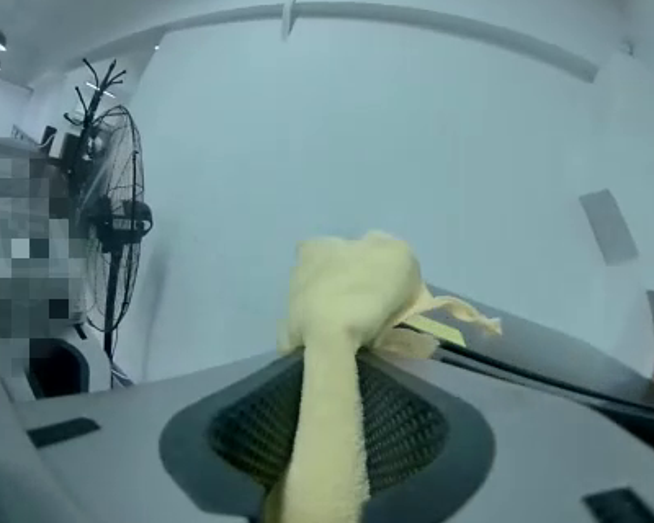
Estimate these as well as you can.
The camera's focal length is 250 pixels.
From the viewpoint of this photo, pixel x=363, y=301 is 0.11 m away.
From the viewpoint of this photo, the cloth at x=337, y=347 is 0.10 m away.
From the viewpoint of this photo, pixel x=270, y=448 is 0.08 m away.
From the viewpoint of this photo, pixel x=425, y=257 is 0.72 m away.
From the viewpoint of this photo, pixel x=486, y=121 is 0.64 m away.
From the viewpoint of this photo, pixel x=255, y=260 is 0.88 m away.
